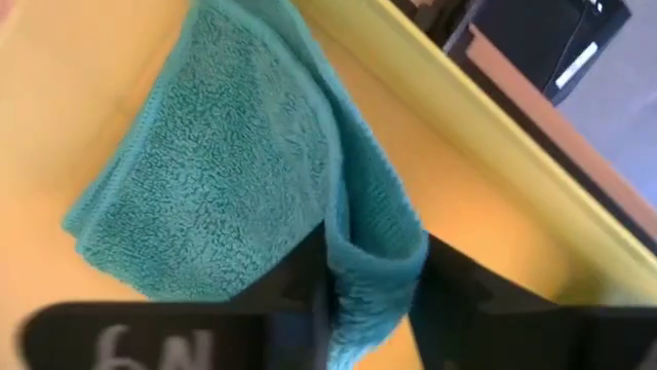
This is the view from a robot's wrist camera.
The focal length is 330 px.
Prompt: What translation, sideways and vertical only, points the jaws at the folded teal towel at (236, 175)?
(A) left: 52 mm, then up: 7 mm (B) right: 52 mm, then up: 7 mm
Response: A

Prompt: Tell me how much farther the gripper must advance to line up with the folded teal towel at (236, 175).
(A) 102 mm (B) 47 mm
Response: B

